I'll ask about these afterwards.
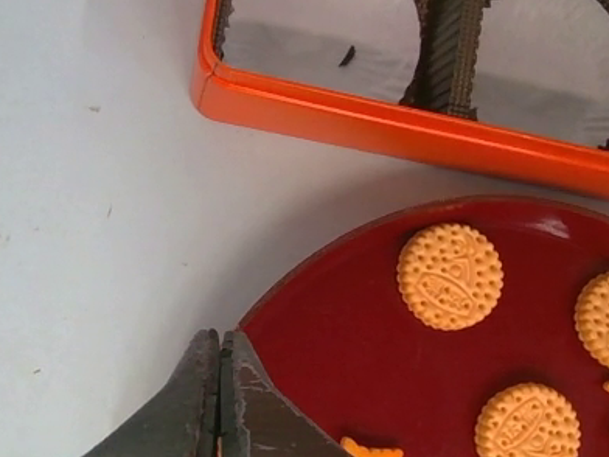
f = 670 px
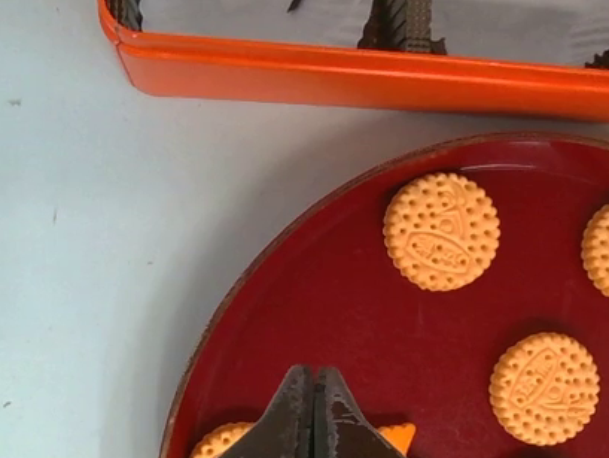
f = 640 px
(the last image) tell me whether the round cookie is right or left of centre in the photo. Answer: right
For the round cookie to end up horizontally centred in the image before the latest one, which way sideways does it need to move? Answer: left
